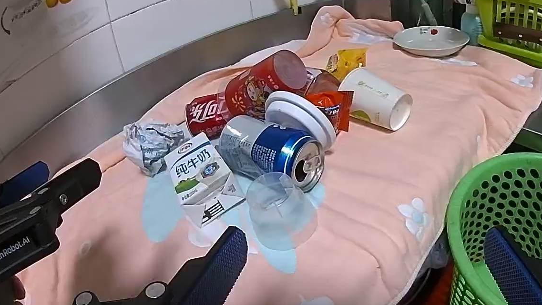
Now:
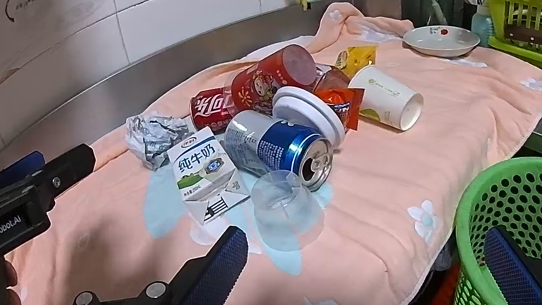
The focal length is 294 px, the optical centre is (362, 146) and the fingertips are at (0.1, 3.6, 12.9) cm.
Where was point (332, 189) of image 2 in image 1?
[324, 189]
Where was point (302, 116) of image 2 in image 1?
[293, 119]
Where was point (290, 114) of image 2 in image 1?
[282, 118]
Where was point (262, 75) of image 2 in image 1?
[254, 80]
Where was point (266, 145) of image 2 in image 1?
[260, 149]
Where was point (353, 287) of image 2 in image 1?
[346, 284]
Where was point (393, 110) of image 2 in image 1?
[382, 111]
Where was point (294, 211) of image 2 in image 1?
[287, 211]
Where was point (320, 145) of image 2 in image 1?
[311, 147]
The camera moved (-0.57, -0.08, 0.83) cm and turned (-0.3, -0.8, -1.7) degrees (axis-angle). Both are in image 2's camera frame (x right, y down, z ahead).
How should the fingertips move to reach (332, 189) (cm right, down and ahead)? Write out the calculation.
In image 1: (324, 189)
Lens distortion: small
With the camera's turn undone = (324, 189) rotated by (0.3, 0.8, 1.7) degrees = (327, 186)
Disparity in x = 327 - 332 = -5 px, too small to triangulate
Depth ~ 29.8 cm
Right of the camera = (x - centre x) * depth / focal length = (332 - 362) * 29.8 / 294 = -3.0 cm
Down from the camera = (y - centre y) * depth / focal length = (189 - 146) * 29.8 / 294 = 4.4 cm
From the fingertips = (right, down, depth) - fingertips = (-3.0, 4.4, 29.8) - (0.1, 3.6, 12.9) = (-3.1, 0.8, 16.9) cm
Would the fingertips close on that exact spot? no
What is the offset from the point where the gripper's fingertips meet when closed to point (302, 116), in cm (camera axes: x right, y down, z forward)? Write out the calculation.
In image 1: (293, 119)
Lens distortion: small
With the camera's turn undone = (293, 119) rotated by (0.3, 0.8, 1.7) degrees = (298, 116)
Disparity in x = 298 - 302 = -4 px, too small to triangulate
Depth ~ 29.1 cm
Right of the camera ~ -6.1 cm
Down from the camera ~ -3.0 cm
From the fingertips = (right, down, depth) - fingertips = (-6.1, -3.0, 29.1) - (0.1, 3.6, 12.9) = (-6.2, -6.6, 16.2) cm
Would the fingertips close on that exact spot? no
